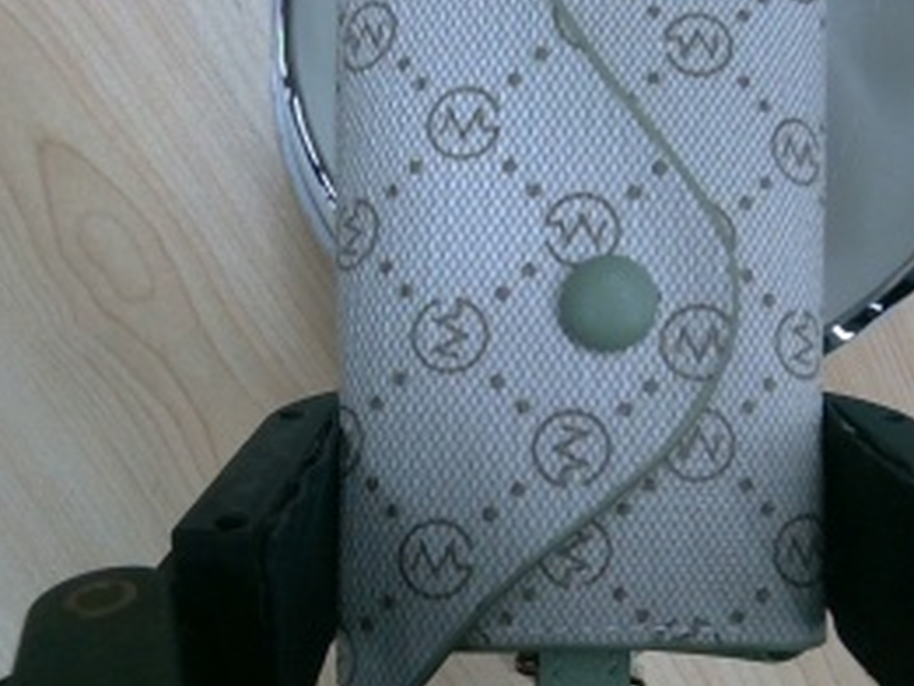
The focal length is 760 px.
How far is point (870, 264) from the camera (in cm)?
14.1
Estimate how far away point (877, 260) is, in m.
0.140
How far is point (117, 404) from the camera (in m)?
0.194
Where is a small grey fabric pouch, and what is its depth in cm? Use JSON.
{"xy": [579, 309], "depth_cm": 8.3}
